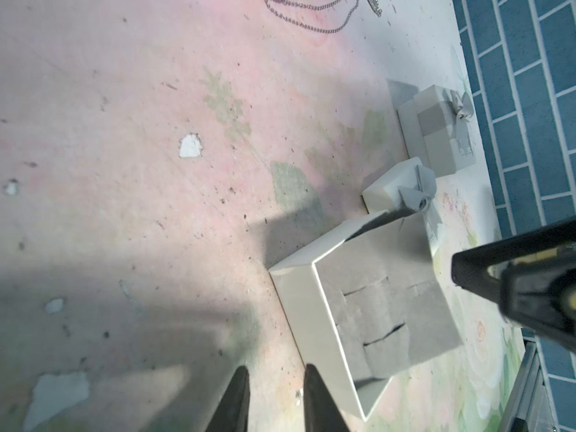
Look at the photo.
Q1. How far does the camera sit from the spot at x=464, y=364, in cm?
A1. 25.7 cm, roughly.

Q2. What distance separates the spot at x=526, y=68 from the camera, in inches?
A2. 18.1 in from the camera.

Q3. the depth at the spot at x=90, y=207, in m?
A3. 0.079 m.

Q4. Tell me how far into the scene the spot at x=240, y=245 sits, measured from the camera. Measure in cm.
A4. Around 11.2 cm.

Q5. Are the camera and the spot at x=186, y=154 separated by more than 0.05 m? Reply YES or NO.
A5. YES

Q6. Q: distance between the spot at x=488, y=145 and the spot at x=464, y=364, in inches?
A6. Around 16.6 in.

